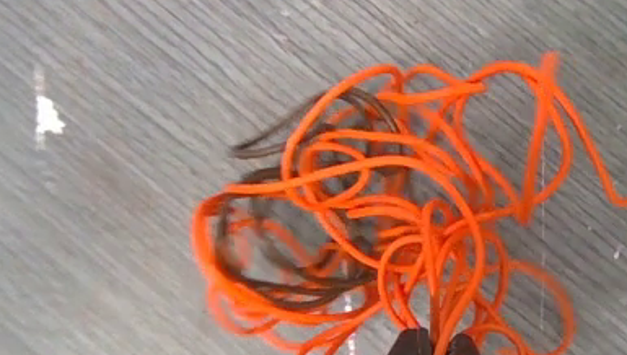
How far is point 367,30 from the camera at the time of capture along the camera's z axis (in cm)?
19.1

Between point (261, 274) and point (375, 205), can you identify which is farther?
point (261, 274)

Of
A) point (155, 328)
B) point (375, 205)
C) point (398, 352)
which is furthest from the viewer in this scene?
point (155, 328)

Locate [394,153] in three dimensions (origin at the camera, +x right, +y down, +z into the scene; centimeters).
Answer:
(2.2, -0.6, 18.5)

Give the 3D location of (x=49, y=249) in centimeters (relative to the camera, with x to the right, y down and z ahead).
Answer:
(-7.8, 2.3, 22.9)

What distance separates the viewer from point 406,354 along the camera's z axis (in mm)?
124

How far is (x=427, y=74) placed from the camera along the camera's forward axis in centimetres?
18.5

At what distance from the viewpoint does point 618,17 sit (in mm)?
168

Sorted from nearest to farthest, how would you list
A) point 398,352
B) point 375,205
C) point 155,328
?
point 398,352 < point 375,205 < point 155,328

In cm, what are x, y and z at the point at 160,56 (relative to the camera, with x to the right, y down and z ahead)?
(-4.1, -3.3, 21.2)

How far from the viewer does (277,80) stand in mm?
200

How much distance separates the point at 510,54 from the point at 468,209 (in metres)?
0.04

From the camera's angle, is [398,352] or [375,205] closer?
[398,352]

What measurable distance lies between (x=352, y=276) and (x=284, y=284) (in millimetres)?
22

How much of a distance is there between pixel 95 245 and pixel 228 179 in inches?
1.89

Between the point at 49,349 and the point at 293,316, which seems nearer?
the point at 293,316

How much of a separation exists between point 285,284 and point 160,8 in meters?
0.08

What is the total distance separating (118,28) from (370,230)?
9.3cm

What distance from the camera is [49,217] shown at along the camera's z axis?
22.8 centimetres

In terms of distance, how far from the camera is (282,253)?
200 millimetres

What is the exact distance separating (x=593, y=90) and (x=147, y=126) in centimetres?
12.4

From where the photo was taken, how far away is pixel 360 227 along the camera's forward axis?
18.5 cm

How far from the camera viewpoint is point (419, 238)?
164mm
